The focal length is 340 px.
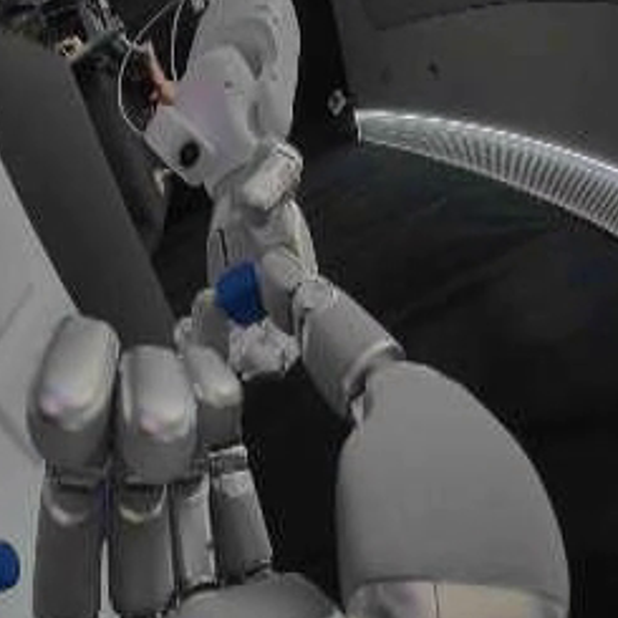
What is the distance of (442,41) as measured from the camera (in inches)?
64.79

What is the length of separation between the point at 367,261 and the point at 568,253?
3.049 ft

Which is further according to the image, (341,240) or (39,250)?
(341,240)

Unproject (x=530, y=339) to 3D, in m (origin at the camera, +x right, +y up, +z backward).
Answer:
(0.776, -0.058, -1.052)

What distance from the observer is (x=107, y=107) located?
1148mm

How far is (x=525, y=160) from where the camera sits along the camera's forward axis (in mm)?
1469

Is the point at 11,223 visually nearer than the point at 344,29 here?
Yes

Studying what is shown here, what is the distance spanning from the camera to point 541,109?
1285 mm

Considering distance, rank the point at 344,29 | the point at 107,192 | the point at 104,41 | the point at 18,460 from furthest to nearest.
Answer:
the point at 344,29
the point at 104,41
the point at 107,192
the point at 18,460

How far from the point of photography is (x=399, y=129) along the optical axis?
2.39 metres

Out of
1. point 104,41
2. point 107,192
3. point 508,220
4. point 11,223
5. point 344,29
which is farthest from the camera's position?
point 344,29

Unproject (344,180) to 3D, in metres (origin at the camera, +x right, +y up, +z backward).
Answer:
(0.254, 0.733, -2.377)

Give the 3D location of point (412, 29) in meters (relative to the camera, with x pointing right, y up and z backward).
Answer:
(0.633, 1.363, -1.798)

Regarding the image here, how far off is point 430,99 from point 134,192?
1750 mm

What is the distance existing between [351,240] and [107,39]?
134.9 centimetres

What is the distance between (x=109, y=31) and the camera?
87.2 centimetres

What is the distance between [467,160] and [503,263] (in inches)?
31.03

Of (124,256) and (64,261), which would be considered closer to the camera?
(64,261)

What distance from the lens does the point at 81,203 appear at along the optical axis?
41.4cm

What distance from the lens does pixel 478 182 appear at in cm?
180.9

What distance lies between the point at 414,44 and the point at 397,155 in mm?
685

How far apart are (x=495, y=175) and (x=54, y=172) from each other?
6.448 ft

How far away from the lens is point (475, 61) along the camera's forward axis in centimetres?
151.6
